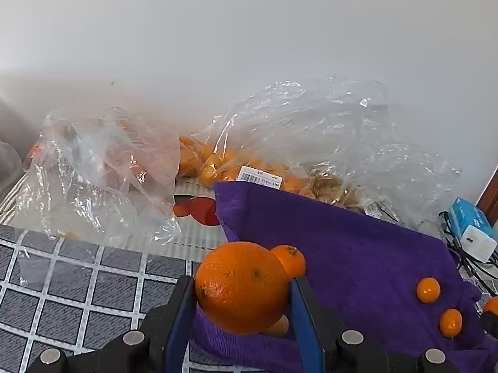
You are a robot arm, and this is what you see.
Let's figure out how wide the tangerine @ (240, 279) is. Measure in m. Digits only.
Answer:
0.037
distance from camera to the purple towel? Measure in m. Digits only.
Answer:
0.327
